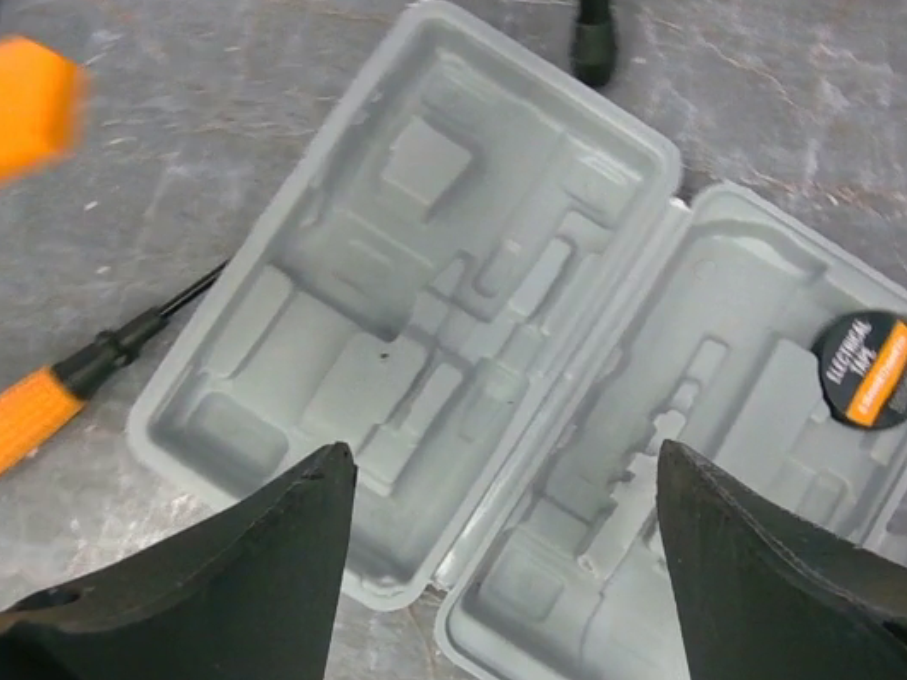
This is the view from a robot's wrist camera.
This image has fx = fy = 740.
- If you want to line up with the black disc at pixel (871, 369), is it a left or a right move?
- Right
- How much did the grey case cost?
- Can't tell from the photo.
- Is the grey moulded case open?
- Yes, the grey case is lying open.
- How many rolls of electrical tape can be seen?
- There is one roll of electrical tape.
